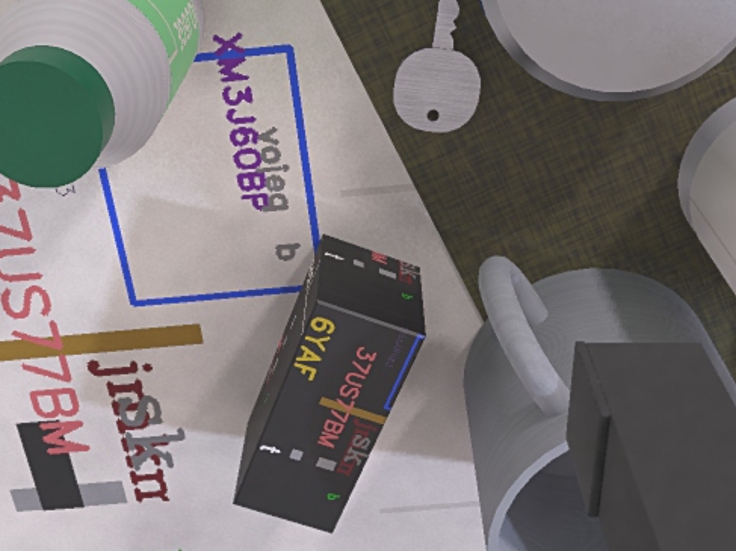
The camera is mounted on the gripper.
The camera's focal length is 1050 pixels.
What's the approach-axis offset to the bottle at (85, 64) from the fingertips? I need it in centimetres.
12.5 cm
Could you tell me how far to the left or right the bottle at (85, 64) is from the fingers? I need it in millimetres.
Left: 51 mm
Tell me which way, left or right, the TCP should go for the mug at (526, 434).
Right
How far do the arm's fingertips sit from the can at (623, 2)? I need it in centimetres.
20.3 cm
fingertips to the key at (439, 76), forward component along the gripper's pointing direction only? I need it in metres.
0.217 m
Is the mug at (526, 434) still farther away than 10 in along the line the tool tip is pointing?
No
